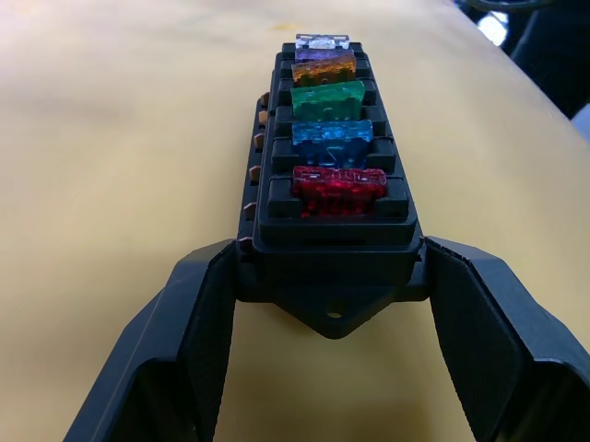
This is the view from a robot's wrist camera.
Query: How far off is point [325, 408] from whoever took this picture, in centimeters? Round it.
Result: Approx. 9 cm.
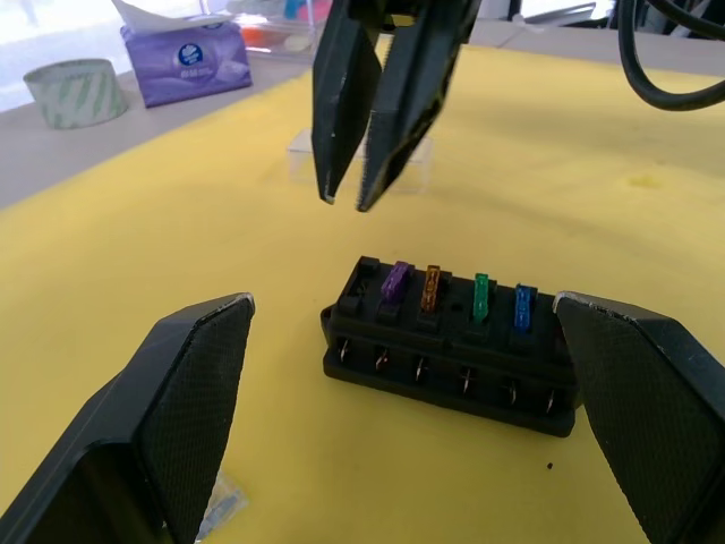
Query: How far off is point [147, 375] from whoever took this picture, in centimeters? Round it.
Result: Approx. 7 cm.
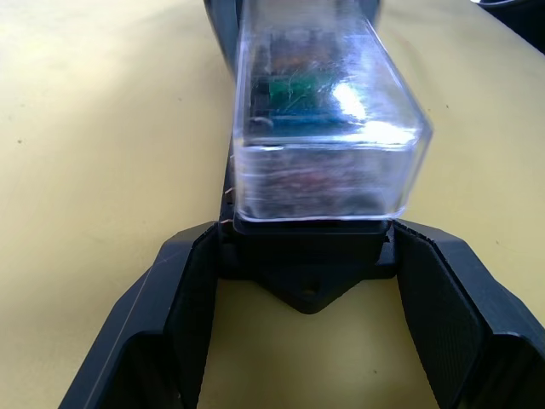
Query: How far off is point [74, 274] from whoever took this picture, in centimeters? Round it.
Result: Approx. 10 cm.
